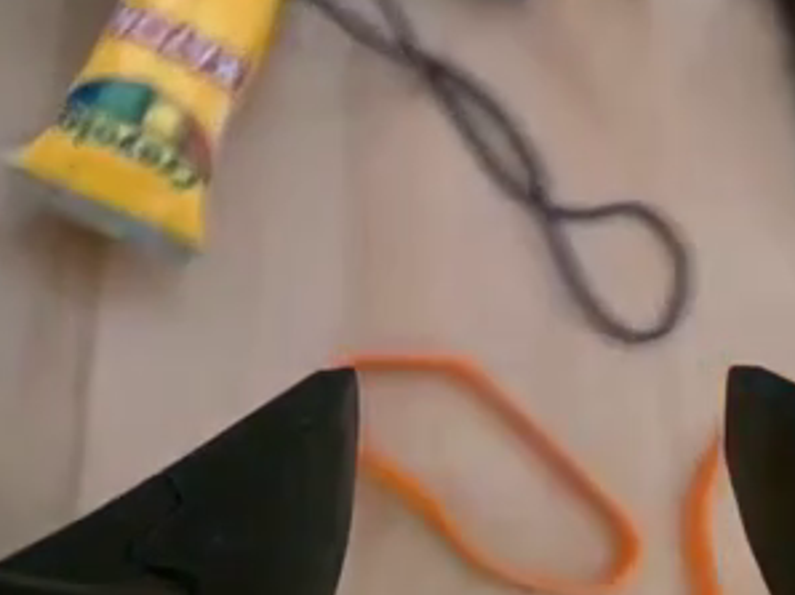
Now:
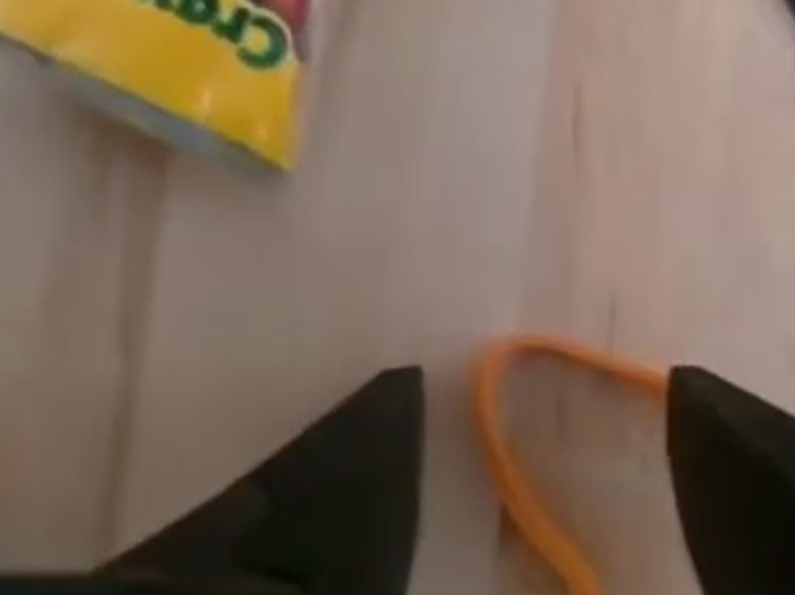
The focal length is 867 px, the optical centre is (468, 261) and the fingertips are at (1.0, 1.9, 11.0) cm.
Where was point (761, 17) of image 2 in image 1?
[471, 175]
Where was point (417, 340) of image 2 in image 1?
[278, 369]
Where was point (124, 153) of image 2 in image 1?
[73, 269]
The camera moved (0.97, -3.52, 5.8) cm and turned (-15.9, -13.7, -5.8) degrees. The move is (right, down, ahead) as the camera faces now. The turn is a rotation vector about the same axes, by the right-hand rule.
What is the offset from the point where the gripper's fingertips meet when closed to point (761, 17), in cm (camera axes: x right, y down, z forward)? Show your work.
Match in image 1: (471, 175)
Lens distortion: small
With the camera's turn undone = (471, 175) rotated by (15.9, 13.7, 5.8) degrees = (714, -78)
Shift in y = -78 - 17 = -95 px
Pixels from centre = -78 - 261 = -339 px
Depth = (focal length × move down - pixels from centre × move ahead) / shift = (867 × (-3.52) - (-339) × 5.8) / (-95) = (-3051.84 - (-1966.2)) / (-95) = -1085.64 / (-95) = 11.4 cm
Right of the camera = (x - centre x) × depth / focal length = (761 - 468) × 11.4 / 867 = 3.9 cm
Down from the camera = (y - centre y) × depth / focal length = (17 - 261) × 11.4 / 867 = -3.2 cm
From the fingertips = (right, down, depth) - fingertips = (3.9, -3.2, 11.4) - (1.0, 1.9, 11.0) = (2.9, -5.1, 0.4) cm
Between the fingers? no
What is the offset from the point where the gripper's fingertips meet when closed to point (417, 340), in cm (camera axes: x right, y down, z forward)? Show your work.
Match in image 1: (278, 369)
Lens distortion: small
With the camera's turn undone = (278, 369) rotated by (15.9, 13.7, 5.8) degrees = (491, 117)
Shift in y = 117 - 340 = -223 px
Pixels from centre = 117 - 261 = -144 px
Depth = (focal length × move down - pixels from centre × move ahead) / shift = (867 × (-3.52) - (-144) × 5.8) / (-223) = (-3051.84 - (-835.2)) / (-223) = -2216.64 / (-223) = 9.9 cm
Right of the camera = (x - centre x) × depth / focal length = (417 - 468) × 9.9 / 867 = -0.6 cm
Down from the camera = (y - centre y) × depth / focal length = (340 - 261) × 9.9 / 867 = 0.9 cm
From the fingertips = (right, down, depth) - fingertips = (-0.6, 0.9, 9.9) - (1.0, 1.9, 11.0) = (-1.6, -1.0, -1.1) cm
Between the fingers? maybe
